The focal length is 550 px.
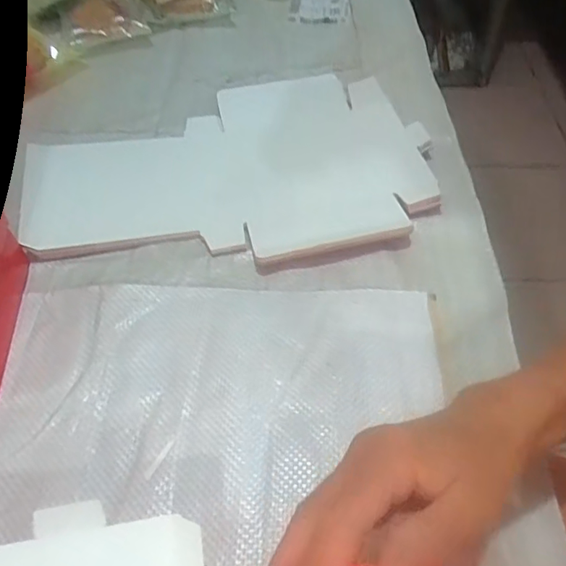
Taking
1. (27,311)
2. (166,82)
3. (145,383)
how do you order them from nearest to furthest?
(145,383) < (27,311) < (166,82)

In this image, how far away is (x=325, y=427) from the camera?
342 millimetres

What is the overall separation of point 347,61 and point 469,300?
0.34 m

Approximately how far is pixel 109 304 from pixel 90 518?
17.3cm

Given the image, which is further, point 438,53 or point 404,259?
point 438,53

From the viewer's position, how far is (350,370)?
1.194 ft

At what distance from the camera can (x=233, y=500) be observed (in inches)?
12.50

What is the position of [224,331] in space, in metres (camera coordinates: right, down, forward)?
(-0.042, 0.035, 0.391)

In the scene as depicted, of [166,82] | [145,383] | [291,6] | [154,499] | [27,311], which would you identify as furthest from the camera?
[291,6]

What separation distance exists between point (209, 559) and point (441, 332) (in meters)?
0.21

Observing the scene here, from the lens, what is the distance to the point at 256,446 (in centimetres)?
33.7

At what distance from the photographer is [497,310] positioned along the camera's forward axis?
15.81 inches

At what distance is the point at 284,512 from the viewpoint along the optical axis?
12.38 inches

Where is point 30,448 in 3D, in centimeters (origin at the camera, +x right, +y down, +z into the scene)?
(-15.9, 10.4, 34.3)

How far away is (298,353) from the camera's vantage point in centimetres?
37.5

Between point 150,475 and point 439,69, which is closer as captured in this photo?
point 150,475

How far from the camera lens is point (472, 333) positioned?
0.39 meters

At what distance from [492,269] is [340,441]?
0.19 m

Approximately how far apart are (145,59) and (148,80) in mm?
41

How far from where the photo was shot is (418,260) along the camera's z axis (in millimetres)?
434

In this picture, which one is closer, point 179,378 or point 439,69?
point 179,378

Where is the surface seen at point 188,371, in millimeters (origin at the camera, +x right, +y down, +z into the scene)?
(-64, 60, 371)

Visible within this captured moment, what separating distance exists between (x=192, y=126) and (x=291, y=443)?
0.34 metres
